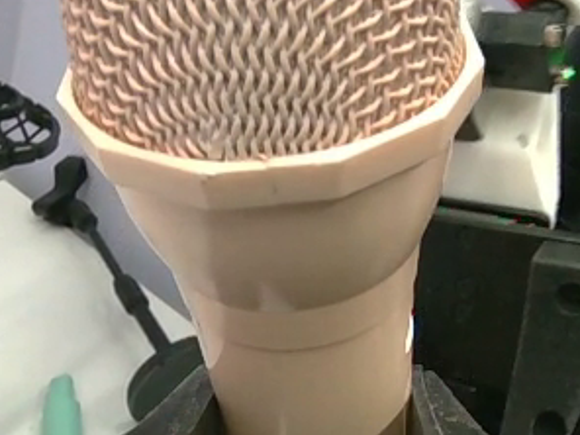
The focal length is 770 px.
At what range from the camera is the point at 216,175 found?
84 millimetres

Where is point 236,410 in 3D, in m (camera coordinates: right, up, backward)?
(-0.009, -0.032, -0.124)

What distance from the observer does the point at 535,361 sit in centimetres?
18.1

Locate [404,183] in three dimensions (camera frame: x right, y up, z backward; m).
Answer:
(0.014, 0.004, -0.092)

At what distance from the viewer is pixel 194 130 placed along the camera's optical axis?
85mm

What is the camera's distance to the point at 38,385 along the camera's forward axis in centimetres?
71.8

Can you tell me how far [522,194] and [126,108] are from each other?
0.443ft

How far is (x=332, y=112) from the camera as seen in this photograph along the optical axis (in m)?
0.085

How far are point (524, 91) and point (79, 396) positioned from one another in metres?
0.624

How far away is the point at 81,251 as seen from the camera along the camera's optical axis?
0.875 m

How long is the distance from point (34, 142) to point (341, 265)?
0.439 m

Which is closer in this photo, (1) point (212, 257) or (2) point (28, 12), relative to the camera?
(1) point (212, 257)

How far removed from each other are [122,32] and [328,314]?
4.4cm

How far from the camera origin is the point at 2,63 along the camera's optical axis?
874 millimetres

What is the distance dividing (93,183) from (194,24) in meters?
0.843

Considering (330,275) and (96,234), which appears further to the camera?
(96,234)

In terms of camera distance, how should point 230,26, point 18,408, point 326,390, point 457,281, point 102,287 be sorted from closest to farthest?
point 230,26
point 326,390
point 457,281
point 18,408
point 102,287

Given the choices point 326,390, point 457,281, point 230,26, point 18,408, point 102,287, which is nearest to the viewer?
point 230,26

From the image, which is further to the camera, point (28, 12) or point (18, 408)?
point (28, 12)

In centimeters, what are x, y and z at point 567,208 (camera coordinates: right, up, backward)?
(9.4, 0.3, -25.4)

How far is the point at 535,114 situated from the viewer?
191 millimetres

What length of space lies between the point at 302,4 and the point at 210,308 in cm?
4.5

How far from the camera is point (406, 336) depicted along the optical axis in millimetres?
123
